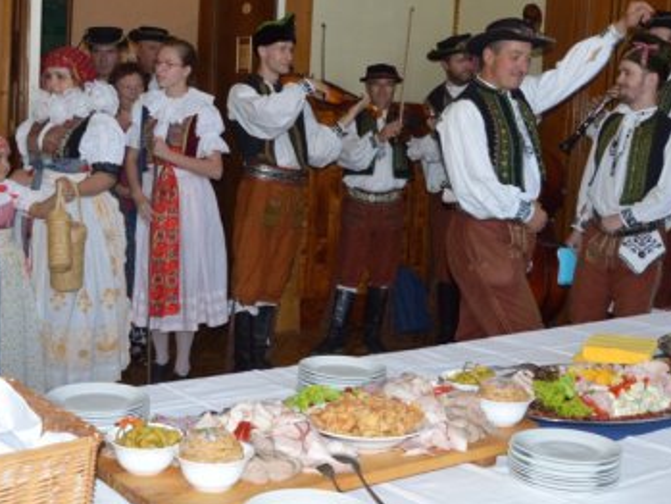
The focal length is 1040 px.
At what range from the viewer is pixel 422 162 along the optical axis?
6538mm

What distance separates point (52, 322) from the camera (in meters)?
4.59

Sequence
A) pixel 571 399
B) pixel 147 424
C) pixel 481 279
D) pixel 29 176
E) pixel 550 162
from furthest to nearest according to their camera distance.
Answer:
1. pixel 550 162
2. pixel 29 176
3. pixel 481 279
4. pixel 571 399
5. pixel 147 424

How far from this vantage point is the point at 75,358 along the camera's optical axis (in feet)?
15.2

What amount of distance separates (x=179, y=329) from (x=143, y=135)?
96 centimetres

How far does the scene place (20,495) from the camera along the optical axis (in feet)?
4.22

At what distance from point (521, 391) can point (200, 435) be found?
673 millimetres

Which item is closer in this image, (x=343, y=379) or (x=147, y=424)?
(x=147, y=424)

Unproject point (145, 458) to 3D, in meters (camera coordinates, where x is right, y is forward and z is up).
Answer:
(-0.28, 1.57, -0.31)

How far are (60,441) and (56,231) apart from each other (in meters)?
2.99

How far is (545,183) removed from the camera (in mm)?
5678

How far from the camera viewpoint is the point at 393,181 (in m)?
5.89

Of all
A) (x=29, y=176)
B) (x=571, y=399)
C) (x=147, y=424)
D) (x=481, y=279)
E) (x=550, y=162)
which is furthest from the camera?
(x=550, y=162)

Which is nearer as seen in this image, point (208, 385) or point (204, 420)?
point (204, 420)

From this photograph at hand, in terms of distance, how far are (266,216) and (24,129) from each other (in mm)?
1225

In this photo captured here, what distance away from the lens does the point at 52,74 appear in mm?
4616

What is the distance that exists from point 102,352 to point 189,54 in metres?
1.45

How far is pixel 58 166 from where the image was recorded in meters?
4.59

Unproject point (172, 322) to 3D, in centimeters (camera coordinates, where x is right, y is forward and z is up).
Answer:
(-78, 500, -33)

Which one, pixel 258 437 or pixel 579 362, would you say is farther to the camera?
pixel 579 362

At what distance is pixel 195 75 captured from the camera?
7106 mm

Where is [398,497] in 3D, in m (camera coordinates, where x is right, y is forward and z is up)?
(0.10, 1.63, -0.38)

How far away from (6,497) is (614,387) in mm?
1273
